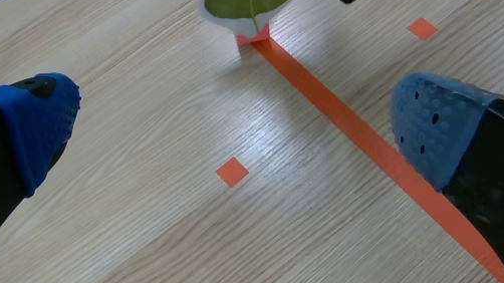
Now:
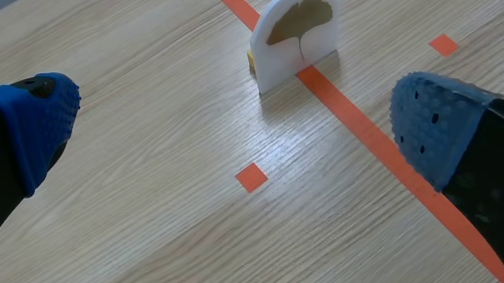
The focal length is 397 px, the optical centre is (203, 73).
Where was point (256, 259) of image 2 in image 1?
[239, 254]
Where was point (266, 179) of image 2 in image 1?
[247, 172]
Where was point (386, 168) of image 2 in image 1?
[366, 155]
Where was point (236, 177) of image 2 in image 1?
[217, 172]
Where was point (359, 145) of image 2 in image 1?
[339, 133]
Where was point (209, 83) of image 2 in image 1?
[188, 79]
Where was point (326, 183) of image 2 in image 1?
[307, 173]
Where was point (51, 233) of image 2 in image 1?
[34, 237]
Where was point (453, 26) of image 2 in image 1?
[430, 9]
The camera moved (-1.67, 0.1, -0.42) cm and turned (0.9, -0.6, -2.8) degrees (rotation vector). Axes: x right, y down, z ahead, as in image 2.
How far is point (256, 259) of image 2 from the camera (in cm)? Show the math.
Match in image 1: (239, 254)
Lens distortion: small
With the camera's turn undone = (239, 254) rotated by (-0.9, 0.6, 2.8) degrees = (234, 263)
Shift in x = 234 - 256 = -22 px
Pixels from centre = 234 - 203 = 31 px
Depth = (focal length × move right - pixels from centre × move ahead) / shift = (397 × (-1.67) - 31 × (-0.42)) / (-22) = (-662.99 - (-13.02)) / (-22) = -649.97 / (-22) = 29.5 cm
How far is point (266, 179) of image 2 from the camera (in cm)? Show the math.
Match in image 1: (247, 172)
Lens distortion: small
With the camera's turn undone = (247, 172) rotated by (-0.9, 0.6, 2.8) degrees = (246, 181)
Shift in x = 246 - 266 = -20 px
Pixels from centre = 246 - 203 = 43 px
Depth = (focal length × move right - pixels from centre × move ahead) / shift = (397 × (-1.67) - 43 × (-0.42)) / (-20) = (-662.99 - (-18.06)) / (-20) = -644.93 / (-20) = 32.2 cm
